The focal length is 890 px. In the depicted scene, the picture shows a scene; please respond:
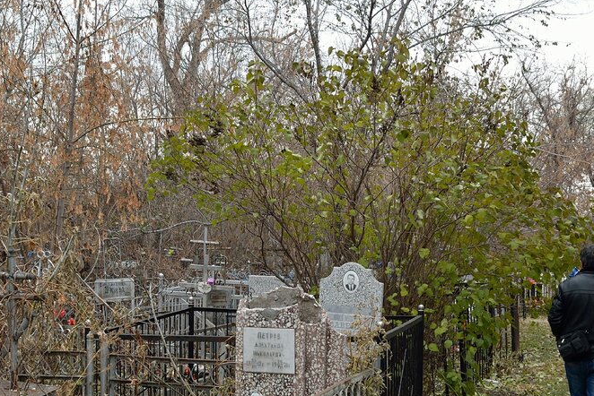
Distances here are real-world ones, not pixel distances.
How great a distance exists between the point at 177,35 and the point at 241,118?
15391 millimetres

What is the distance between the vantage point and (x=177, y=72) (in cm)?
2436

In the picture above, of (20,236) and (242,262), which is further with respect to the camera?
(242,262)

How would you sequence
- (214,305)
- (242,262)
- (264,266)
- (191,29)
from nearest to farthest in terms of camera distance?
(264,266) < (214,305) < (191,29) < (242,262)

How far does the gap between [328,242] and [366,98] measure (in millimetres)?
1791

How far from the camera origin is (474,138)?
9.91m

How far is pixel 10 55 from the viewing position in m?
9.13

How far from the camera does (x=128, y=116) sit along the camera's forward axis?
11.7 m

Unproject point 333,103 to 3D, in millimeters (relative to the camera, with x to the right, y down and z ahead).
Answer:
(390, -1029, 9751)

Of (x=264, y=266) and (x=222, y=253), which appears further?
(x=222, y=253)

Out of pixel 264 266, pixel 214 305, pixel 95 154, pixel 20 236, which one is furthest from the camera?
pixel 214 305

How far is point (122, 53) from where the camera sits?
12765mm

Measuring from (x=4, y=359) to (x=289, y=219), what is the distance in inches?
145

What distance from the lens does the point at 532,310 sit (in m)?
11.8

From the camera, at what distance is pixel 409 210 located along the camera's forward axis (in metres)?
9.64

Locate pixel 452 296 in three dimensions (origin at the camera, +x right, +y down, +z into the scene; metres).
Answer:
(1.79, 1.14, 10.39)

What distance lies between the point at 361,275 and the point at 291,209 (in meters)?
2.17

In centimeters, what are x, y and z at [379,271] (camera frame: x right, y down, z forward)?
(94, 84, 1019)

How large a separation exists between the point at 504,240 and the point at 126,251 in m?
16.0

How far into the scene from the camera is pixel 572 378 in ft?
25.4

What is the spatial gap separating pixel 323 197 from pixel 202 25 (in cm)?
1078

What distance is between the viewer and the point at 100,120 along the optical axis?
396 inches

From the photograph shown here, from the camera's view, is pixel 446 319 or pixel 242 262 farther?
pixel 242 262
